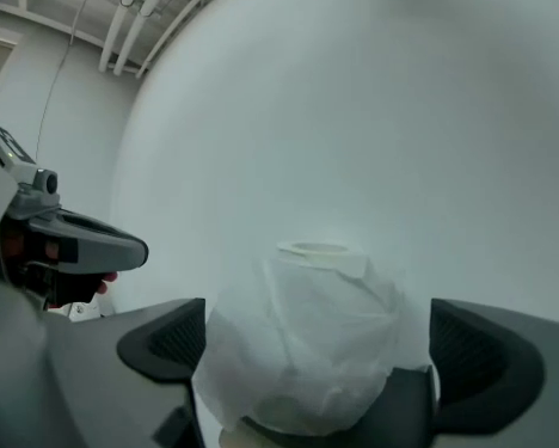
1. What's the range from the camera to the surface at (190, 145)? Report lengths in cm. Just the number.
33.3
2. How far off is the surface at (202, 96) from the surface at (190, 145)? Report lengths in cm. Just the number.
12.3
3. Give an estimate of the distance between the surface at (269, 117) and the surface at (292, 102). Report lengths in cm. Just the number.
3.6
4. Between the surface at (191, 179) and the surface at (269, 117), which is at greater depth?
surface at (191, 179)
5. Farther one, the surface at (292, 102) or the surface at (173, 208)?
surface at (173, 208)
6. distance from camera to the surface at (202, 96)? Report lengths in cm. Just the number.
34.1
